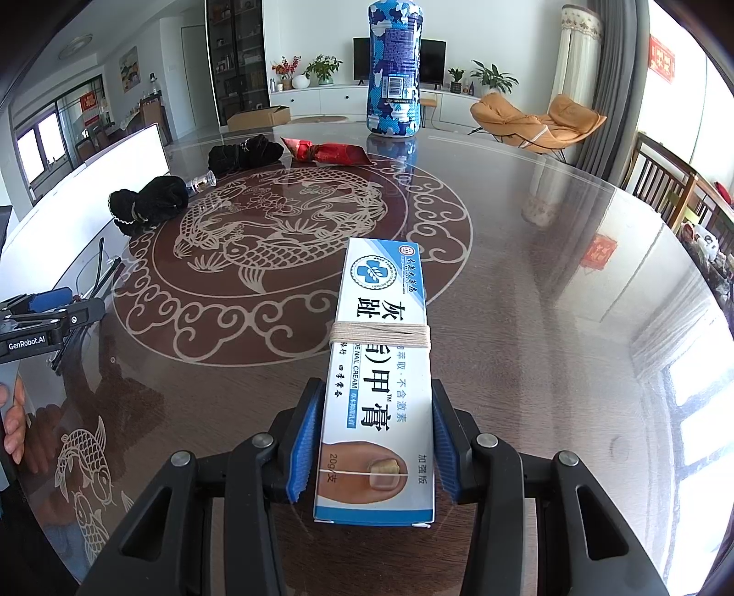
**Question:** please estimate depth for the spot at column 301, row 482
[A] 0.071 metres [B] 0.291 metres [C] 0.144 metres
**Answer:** A

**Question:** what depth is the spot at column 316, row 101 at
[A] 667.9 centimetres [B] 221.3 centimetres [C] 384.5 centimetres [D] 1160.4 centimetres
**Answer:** B

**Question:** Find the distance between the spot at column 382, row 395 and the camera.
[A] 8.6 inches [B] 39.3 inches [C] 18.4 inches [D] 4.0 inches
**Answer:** D

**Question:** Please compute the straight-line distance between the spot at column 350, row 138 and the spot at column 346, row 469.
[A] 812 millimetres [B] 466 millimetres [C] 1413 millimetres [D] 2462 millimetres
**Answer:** B

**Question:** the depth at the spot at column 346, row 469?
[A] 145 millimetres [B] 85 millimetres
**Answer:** B

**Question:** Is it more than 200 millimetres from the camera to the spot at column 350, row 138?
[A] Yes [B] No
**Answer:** A

